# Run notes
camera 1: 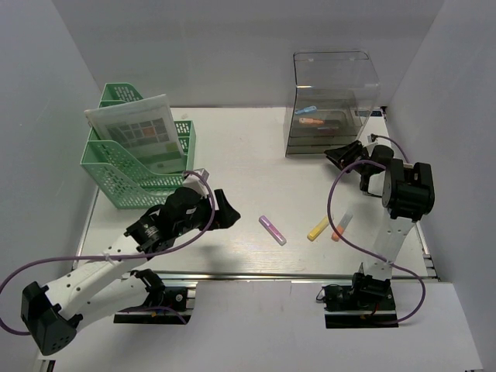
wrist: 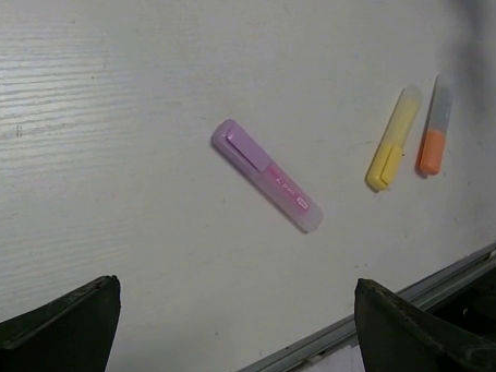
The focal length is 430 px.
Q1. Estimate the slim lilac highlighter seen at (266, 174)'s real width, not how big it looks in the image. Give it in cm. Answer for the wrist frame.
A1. About 2.3 cm.

